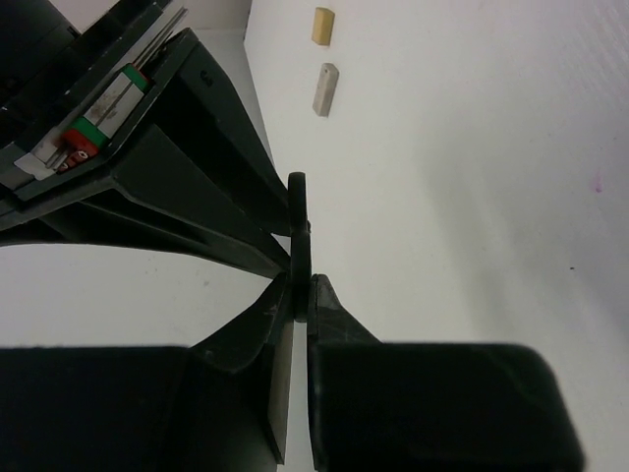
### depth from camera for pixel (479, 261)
The photo places pixel (479, 261) at a depth of 25.8 cm.

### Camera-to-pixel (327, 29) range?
Looking through the camera, pixel (327, 29) is about 39.2 cm away.

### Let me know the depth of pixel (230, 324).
The distance from the camera to pixel (230, 324) comes out to 9.5 cm.

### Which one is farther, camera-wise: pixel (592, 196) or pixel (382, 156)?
Comparing how far pixel (592, 196) and pixel (382, 156) are from the camera, the farther is pixel (382, 156).

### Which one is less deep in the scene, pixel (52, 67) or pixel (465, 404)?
Of pixel (52, 67) and pixel (465, 404), the camera is closer to pixel (465, 404).

